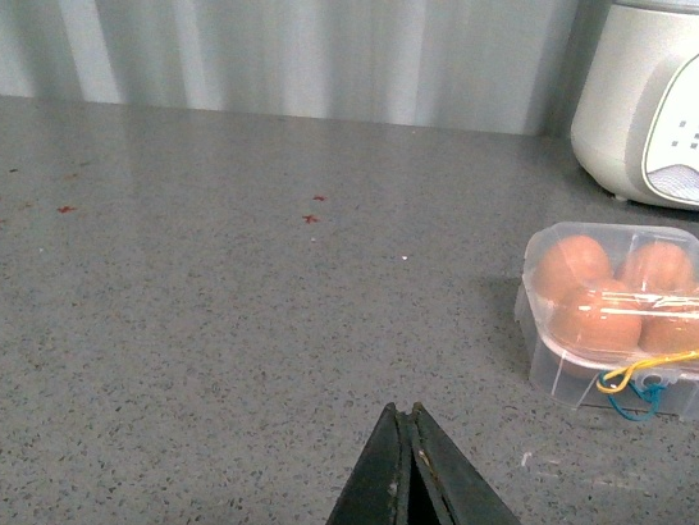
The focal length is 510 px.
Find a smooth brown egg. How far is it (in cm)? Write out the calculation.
Location: (597, 320)
Edge pixels: (587, 356), (610, 277)
Span in pixels = √((610 - 587)² + (356 - 277)²) = 82 px
Real span ≈ 4.2 cm
Distance from the camera = focal length · real span / span in pixels = 510 · 4.2 / 82 = 26.1 cm
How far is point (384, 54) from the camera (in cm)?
68.1
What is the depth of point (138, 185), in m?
0.486
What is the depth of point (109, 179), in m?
0.494
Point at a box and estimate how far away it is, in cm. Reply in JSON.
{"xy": [613, 295], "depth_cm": 24.3}
